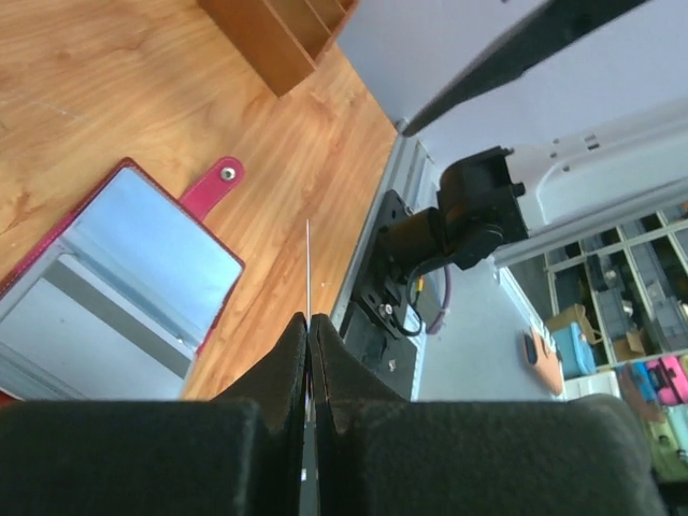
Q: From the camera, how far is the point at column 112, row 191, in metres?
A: roughly 0.251 m
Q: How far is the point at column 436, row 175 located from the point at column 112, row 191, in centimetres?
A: roughly 57.7 cm
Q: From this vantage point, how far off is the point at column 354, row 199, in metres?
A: roughly 0.500 m
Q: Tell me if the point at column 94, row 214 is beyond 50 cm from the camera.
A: no
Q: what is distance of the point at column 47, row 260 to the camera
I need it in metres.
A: roughly 0.207 m
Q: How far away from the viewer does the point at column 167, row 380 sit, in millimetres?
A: roughly 229 mm
